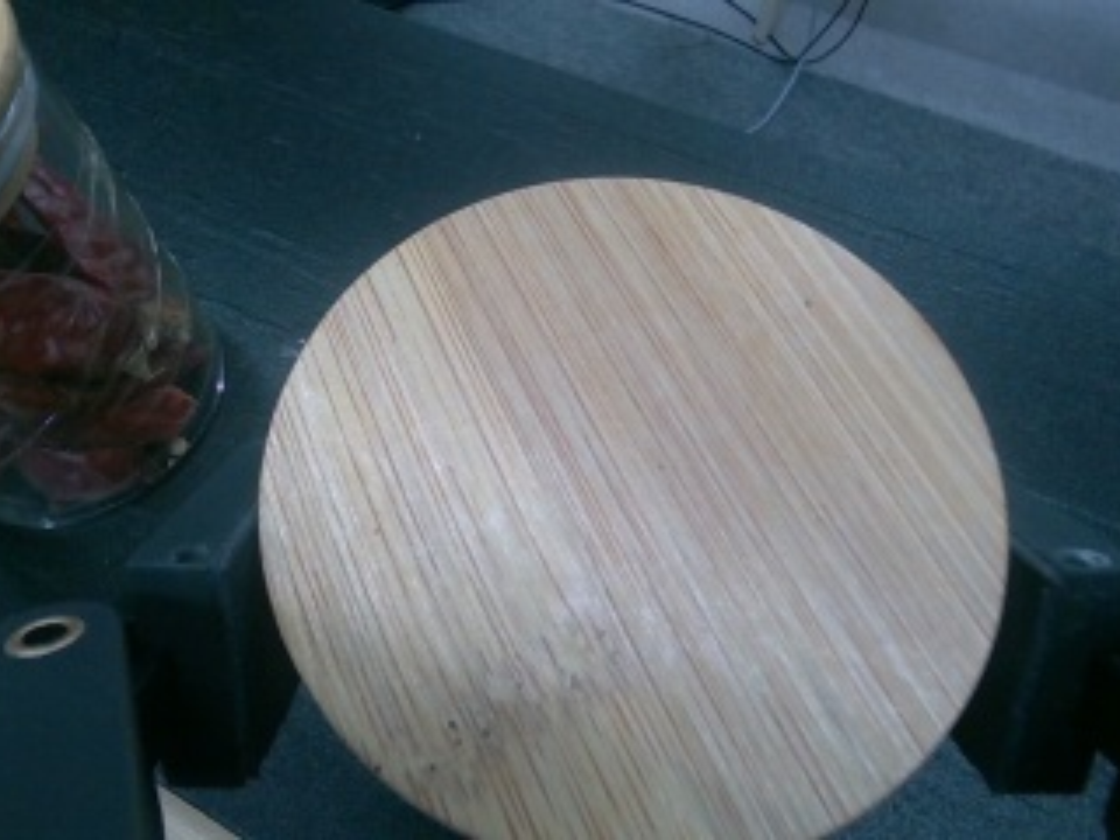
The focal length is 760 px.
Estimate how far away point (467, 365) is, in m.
0.070
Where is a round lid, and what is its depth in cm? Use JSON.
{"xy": [624, 456], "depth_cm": 6.7}
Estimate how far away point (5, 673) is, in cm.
6.1
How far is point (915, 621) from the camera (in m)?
0.062
